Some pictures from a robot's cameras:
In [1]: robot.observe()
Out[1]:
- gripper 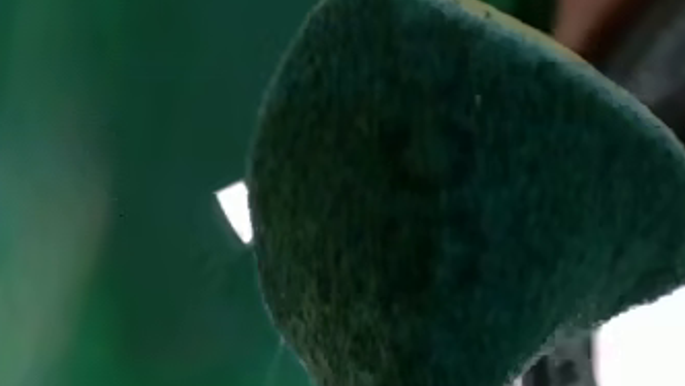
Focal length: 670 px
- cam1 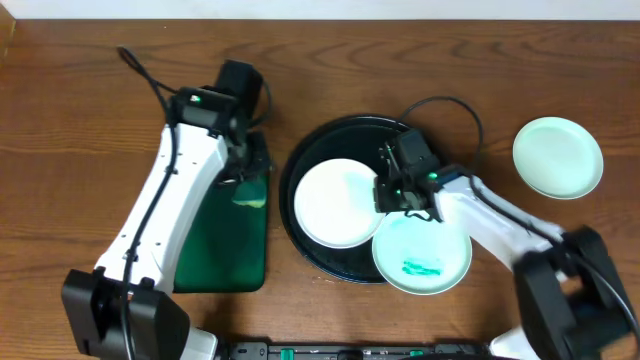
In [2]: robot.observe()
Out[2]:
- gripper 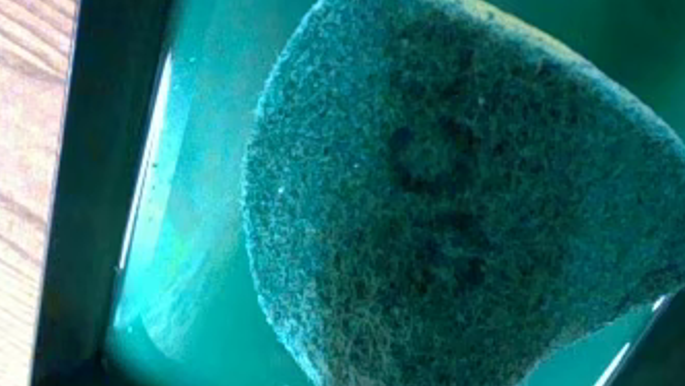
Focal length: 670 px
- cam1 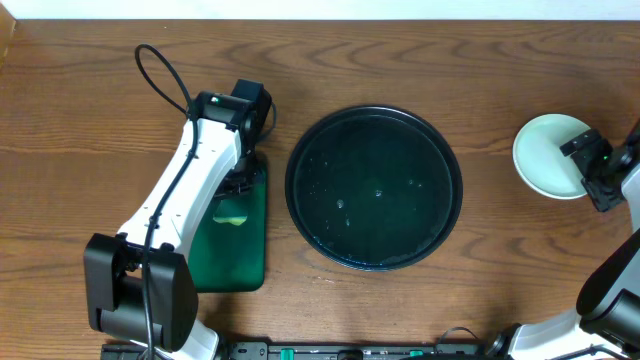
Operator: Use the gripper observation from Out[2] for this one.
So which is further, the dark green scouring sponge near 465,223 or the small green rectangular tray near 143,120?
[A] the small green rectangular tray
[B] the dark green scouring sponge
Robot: A
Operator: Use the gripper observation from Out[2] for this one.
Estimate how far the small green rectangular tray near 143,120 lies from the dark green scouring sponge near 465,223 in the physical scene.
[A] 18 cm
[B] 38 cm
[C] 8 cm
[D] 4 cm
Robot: A
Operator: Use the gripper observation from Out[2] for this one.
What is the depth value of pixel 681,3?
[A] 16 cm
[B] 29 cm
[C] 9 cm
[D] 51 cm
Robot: A
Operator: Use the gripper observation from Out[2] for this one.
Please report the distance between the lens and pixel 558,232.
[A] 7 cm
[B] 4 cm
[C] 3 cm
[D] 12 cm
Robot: A
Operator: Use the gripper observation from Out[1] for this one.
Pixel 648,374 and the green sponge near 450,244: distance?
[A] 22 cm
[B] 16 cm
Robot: A
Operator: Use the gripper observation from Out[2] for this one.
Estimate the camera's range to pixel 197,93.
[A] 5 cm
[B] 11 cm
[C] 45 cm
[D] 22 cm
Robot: D
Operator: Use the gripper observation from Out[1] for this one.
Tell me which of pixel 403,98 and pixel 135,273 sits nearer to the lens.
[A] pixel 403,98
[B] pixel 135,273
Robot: A
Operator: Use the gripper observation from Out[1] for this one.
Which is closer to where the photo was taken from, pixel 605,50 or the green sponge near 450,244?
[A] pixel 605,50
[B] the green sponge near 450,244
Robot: B
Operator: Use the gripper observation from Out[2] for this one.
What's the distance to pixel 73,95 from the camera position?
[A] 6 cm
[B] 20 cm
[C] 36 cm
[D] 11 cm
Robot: B
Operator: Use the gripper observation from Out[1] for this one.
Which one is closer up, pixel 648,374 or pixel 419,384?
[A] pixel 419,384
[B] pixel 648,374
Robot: A
